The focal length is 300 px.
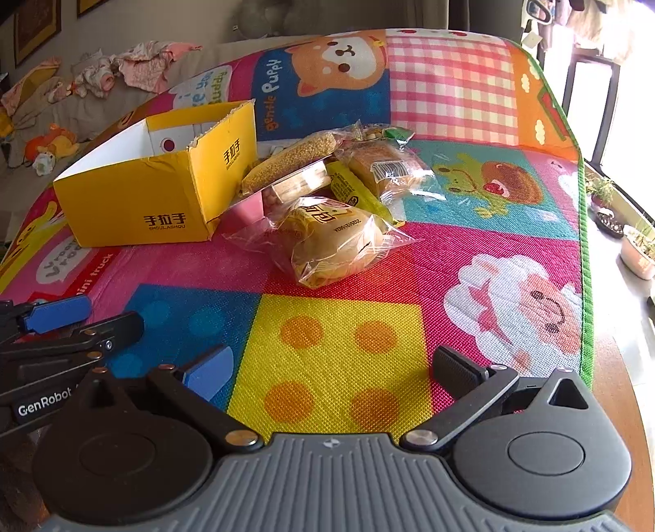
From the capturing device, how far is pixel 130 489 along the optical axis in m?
0.035

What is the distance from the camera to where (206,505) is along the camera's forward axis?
0.037 m

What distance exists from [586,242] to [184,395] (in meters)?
0.357

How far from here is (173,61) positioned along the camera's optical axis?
2.773 feet

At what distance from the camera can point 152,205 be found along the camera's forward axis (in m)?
0.201

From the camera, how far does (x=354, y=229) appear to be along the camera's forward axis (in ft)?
0.570

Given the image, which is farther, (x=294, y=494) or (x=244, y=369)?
(x=244, y=369)

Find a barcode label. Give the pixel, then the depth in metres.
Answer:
(387,168), 0.248 metres

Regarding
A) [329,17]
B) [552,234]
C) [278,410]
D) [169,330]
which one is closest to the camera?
[278,410]

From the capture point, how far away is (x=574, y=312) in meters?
0.180

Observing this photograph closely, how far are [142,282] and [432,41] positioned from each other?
0.499m

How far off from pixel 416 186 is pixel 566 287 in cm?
15.7

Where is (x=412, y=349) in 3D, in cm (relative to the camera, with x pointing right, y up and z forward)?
(4.4, -3.9, 16.3)

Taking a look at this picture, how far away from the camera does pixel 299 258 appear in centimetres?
17.5

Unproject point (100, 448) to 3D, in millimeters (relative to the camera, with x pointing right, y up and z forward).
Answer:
(-48, -35, 42)

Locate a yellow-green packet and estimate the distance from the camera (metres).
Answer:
(352, 190), 0.253 metres

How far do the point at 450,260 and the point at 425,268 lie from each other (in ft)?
0.080

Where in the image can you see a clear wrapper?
[287, 164]

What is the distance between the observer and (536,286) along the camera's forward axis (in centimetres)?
19.9

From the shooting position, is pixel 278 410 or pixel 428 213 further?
pixel 428 213
